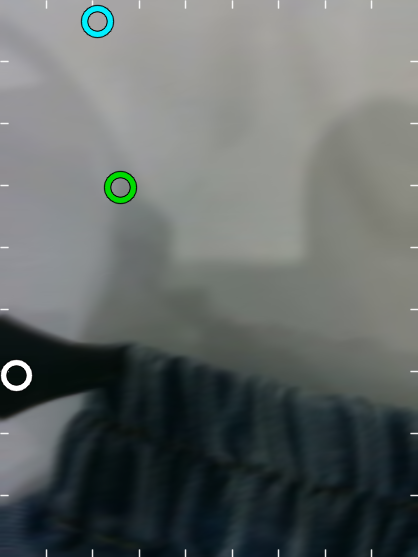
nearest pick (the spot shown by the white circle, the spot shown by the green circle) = spot shown by the white circle
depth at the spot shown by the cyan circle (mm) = 154
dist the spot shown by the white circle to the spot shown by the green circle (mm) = 81
